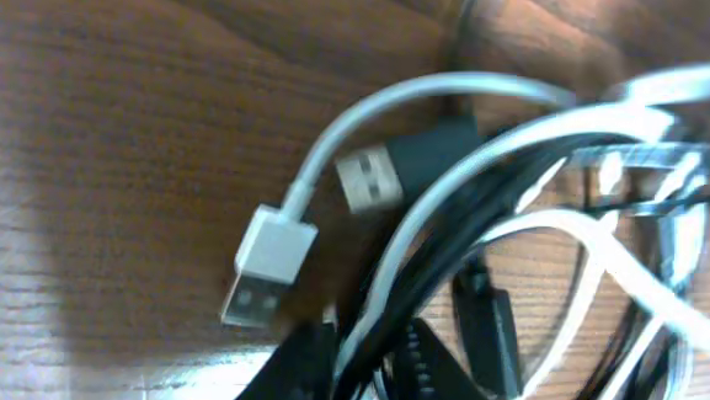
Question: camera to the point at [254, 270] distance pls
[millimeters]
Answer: Roughly 94 millimeters from the viewpoint.

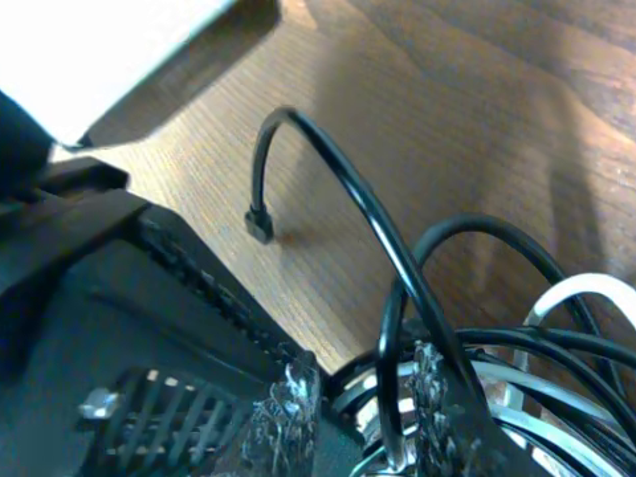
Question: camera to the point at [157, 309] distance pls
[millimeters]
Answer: Roughly 85 millimeters from the viewpoint.

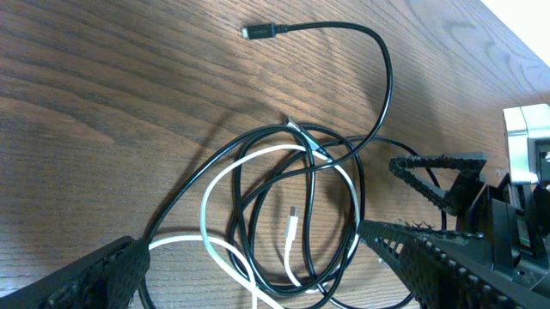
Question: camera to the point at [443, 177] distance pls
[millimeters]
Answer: Roughly 369 millimeters from the viewpoint.

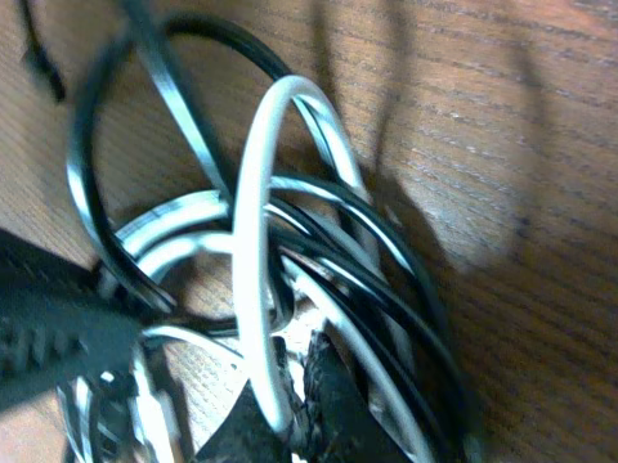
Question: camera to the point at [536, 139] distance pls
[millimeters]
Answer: Roughly 83 millimeters from the viewpoint.

